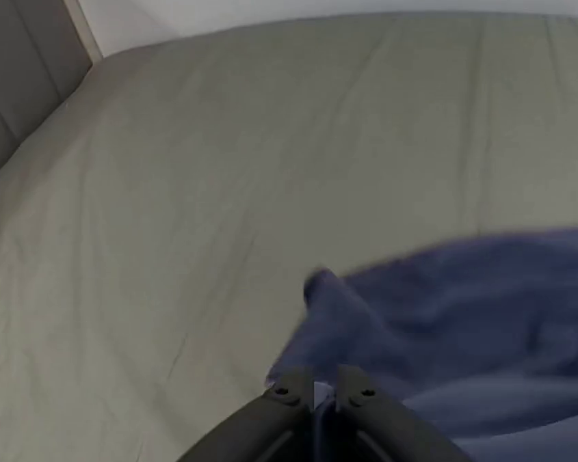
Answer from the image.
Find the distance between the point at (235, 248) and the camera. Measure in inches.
13.3

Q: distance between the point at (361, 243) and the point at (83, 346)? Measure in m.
0.254

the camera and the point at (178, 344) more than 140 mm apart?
yes

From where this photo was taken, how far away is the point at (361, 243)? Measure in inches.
12.3

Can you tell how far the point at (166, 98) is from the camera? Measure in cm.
57.5

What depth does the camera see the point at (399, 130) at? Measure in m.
0.398

